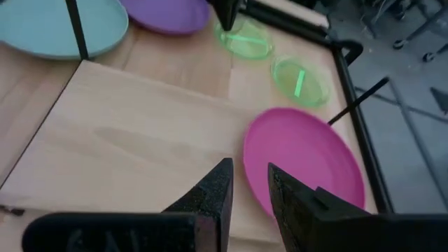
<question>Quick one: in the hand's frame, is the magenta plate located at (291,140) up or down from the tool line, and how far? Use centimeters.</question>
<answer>down by 8.4</answer>
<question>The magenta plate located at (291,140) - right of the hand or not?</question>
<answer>Yep.</answer>
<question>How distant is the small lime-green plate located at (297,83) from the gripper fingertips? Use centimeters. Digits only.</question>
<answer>44.8</answer>
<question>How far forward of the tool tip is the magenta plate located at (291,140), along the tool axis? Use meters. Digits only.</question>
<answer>0.221</answer>
